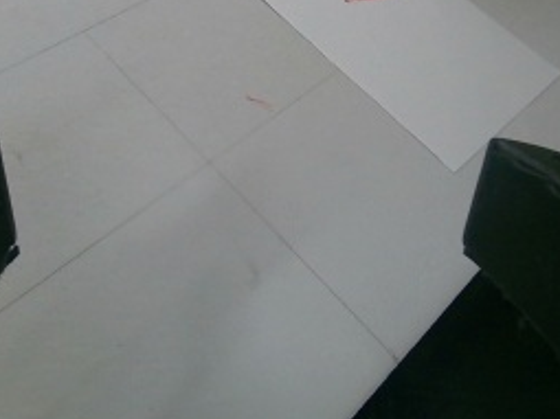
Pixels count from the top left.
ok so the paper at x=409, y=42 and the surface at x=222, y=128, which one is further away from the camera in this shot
the paper at x=409, y=42

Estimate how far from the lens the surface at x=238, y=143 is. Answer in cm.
about 21.1 cm

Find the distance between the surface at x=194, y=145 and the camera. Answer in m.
about 0.205 m

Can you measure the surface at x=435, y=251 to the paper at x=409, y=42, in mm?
about 120 mm

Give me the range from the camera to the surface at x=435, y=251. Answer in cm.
about 21.5 cm

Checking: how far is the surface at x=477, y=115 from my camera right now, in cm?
about 25.6 cm

